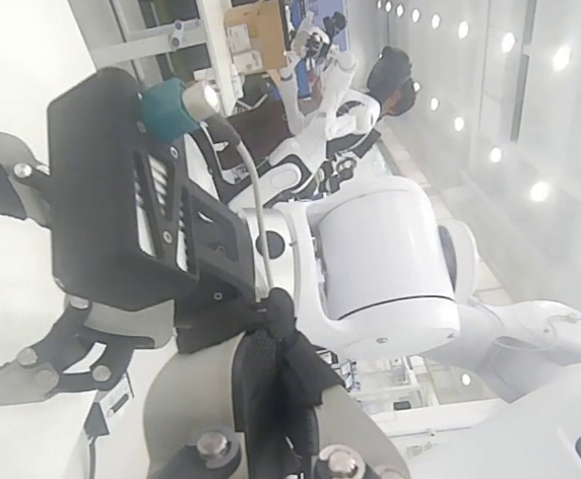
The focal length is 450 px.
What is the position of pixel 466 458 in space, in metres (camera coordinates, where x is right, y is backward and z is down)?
(0.169, -0.394, 0.210)

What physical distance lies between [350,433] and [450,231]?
0.672 ft

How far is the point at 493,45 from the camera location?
6.34 metres

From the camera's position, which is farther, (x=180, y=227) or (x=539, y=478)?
(x=539, y=478)

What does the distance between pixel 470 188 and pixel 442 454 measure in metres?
6.75

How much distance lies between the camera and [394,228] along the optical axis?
265 mm

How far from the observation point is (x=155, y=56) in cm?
288.2

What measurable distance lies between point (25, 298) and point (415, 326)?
1.191 ft

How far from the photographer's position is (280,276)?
0.24 metres

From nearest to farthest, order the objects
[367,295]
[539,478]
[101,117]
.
[101,117] < [367,295] < [539,478]

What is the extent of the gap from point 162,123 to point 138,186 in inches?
0.93

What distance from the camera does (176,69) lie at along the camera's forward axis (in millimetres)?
2857

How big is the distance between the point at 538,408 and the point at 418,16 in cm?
753.6

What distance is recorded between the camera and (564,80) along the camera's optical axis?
5.28 meters

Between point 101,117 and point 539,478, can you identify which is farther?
point 539,478

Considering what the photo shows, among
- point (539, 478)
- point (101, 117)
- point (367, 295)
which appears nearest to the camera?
point (101, 117)

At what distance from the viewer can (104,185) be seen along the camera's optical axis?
0.13 m

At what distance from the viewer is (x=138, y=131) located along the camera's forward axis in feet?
0.48

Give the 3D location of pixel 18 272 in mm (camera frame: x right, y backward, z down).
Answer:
(-251, -422, 36)

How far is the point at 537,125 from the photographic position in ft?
18.52

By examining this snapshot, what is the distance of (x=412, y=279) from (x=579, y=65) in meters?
5.84

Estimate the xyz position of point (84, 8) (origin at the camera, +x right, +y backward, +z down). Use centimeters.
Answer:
(-86.2, -218.9, -90.8)
